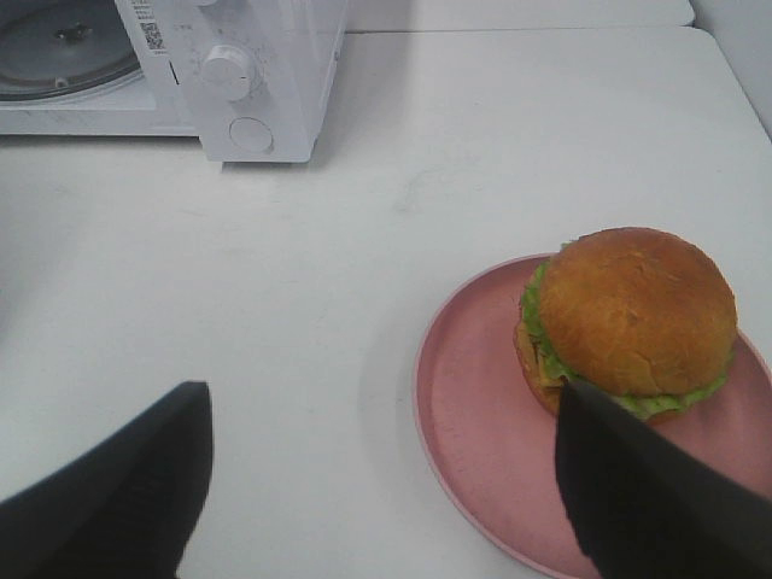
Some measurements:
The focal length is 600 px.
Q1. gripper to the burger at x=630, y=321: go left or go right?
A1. Right.

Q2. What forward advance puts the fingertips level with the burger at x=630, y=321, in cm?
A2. ~16.8 cm.

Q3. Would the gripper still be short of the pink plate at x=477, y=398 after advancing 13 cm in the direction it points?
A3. Yes.

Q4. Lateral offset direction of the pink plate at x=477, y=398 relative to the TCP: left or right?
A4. Right.

